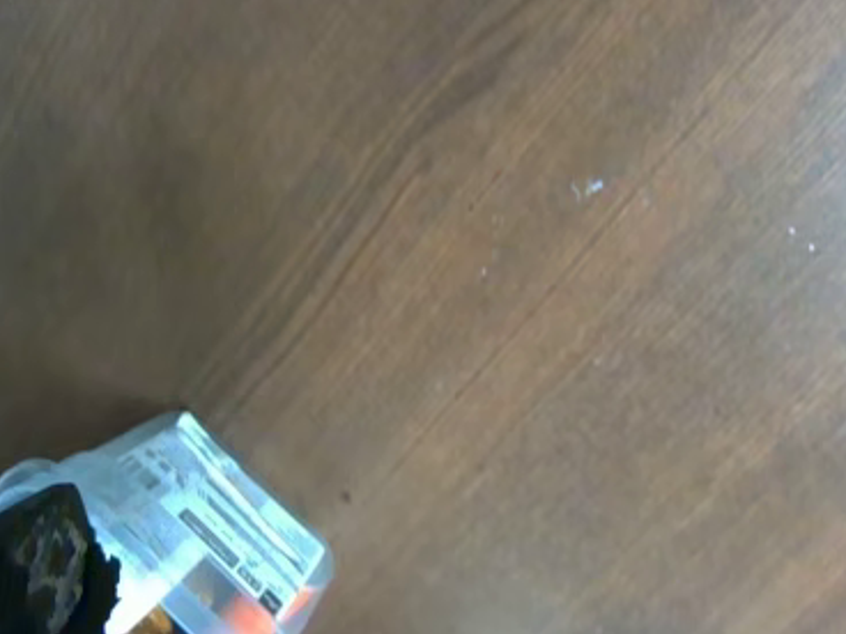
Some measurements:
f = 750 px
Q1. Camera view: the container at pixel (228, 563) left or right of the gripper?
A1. left

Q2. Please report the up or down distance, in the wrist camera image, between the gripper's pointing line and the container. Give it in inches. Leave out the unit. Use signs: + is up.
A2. -6.5

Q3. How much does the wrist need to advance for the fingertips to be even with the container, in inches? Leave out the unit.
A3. 5.8

